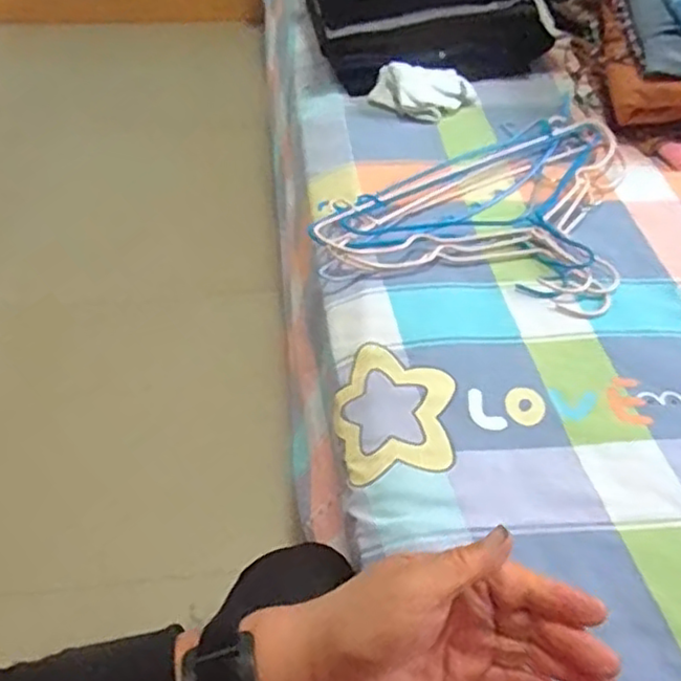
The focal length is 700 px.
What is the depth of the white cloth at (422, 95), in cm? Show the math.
Edges: (374, 86), (477, 100)
Physical size ≈ 15.1 cm
Apparent size = √((477 - 374)² + (100 - 86)²) = 104 px
Distance = focal length · physical size / apparent size = 700 · 15.1 / 104 = 101.6 cm
